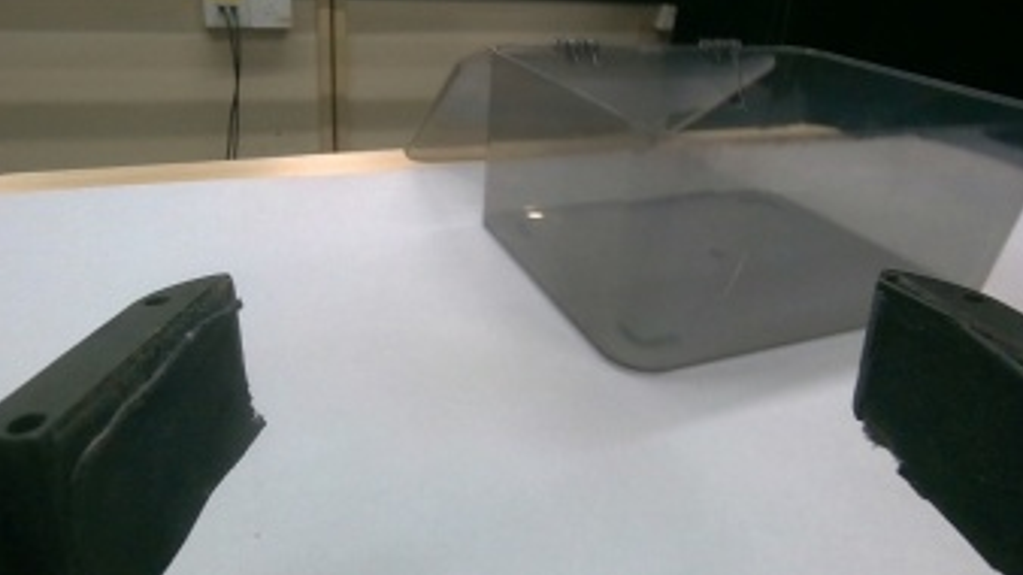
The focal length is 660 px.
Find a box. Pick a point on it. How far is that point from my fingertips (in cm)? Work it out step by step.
Where the fingertips would meet: at (541, 301), depth ≈ 11.4 cm
Box: at (752, 198), depth ≈ 23.6 cm
Forward = object depth - fingertip depth = 23.6 - 11.4 = 12.2 cm
Right of the fingertips ≈ 8.6 cm
Down from the fingertips ≈ -2.9 cm
Straight-line distance = √(forward² + right² + down²) = √(12.2² + 8.6² + (-2.9)²) = 15.2 cm
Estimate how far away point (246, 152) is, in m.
1.466
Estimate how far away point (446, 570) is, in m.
0.180
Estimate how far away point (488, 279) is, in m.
0.322
